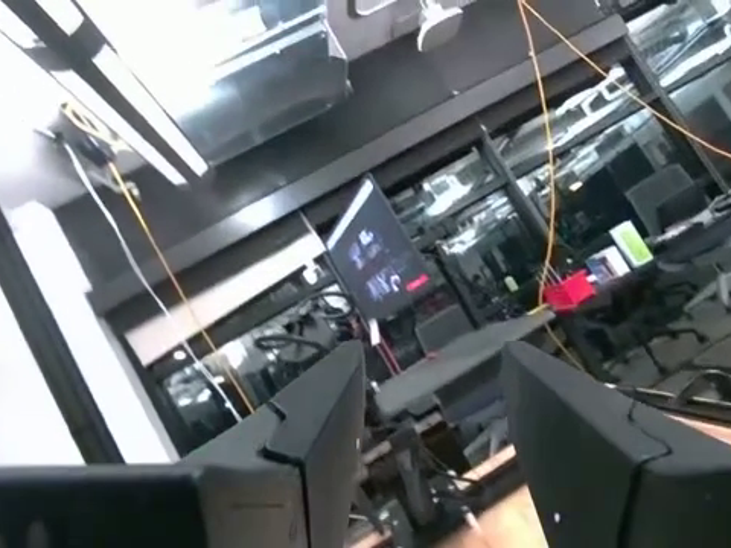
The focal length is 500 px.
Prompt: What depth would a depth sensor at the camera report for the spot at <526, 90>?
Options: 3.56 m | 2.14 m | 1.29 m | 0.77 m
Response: 3.56 m

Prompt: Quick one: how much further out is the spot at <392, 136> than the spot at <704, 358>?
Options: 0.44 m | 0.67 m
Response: 0.67 m

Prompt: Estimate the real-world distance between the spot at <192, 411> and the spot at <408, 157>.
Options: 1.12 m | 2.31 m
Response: 2.31 m

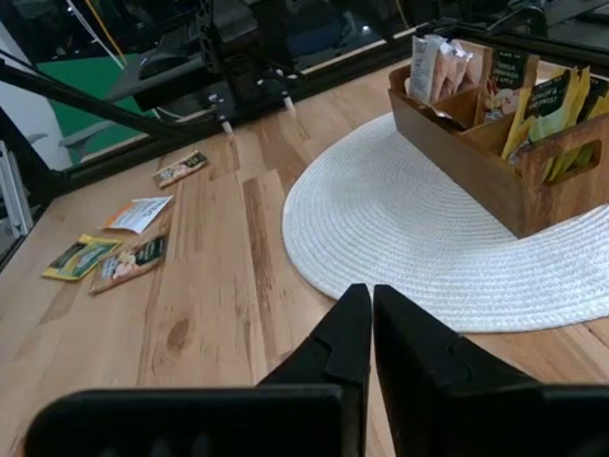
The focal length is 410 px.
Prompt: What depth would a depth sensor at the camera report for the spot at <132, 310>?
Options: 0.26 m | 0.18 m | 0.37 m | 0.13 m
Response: 0.37 m

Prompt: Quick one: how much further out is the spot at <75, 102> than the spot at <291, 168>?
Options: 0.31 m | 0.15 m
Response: 0.15 m

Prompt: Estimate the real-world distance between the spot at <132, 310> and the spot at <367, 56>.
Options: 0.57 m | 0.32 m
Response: 0.57 m

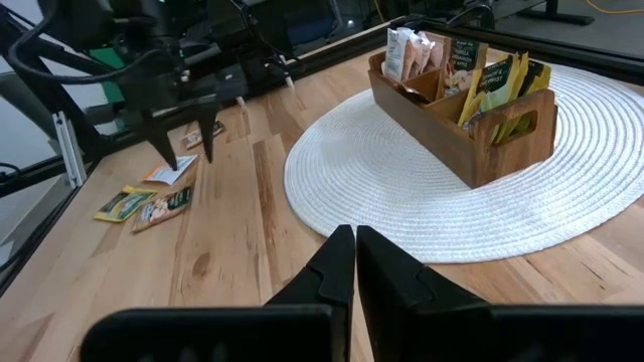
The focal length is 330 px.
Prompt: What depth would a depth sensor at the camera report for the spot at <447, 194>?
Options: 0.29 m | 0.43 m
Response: 0.29 m

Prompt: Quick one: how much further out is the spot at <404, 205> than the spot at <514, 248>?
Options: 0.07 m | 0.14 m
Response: 0.07 m

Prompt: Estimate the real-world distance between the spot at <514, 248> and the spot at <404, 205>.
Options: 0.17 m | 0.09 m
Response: 0.09 m

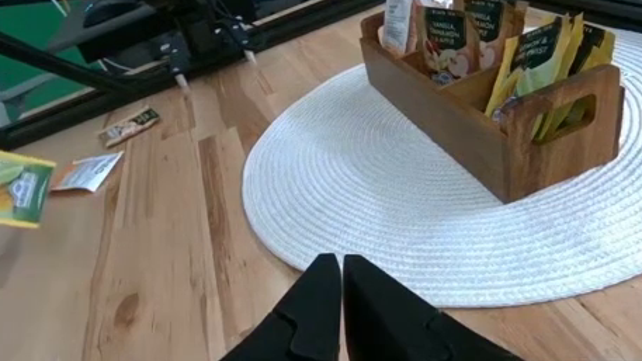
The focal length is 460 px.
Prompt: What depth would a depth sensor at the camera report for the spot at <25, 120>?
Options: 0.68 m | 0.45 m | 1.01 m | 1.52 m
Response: 0.68 m

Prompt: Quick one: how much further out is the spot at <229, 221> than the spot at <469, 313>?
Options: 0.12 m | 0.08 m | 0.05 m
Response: 0.12 m

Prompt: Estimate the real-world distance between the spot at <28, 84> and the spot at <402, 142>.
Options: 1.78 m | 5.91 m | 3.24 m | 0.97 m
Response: 1.78 m

